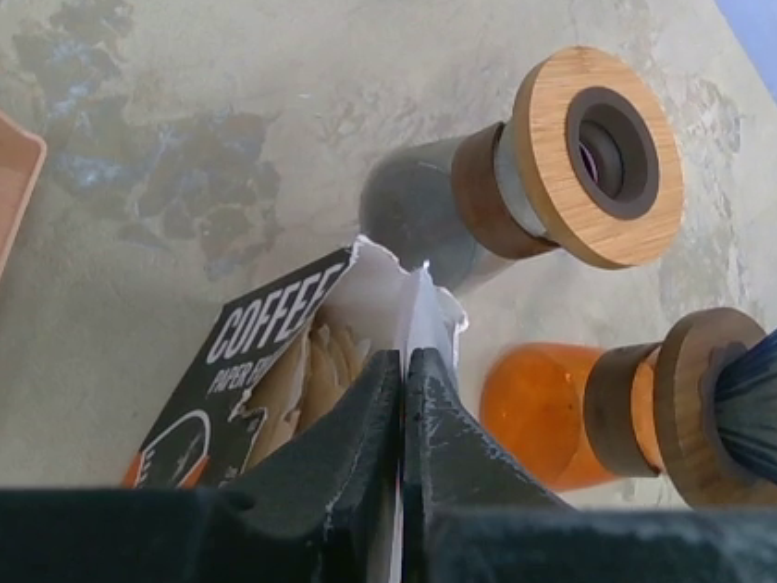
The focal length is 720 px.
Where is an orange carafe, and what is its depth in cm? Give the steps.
Pixel: (537, 398)
Edges: (568, 345), (573, 490)
Span in pixels = √((573 − 568)² + (490 − 345)²) = 145 px
Physical span ≈ 7.8 cm
Distance from the camera = focal length × physical span ÷ span in pixels = 720 × 7.8 ÷ 145 = 38.7 cm
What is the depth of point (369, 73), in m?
0.427
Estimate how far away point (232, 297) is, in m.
0.348
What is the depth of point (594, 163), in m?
0.323
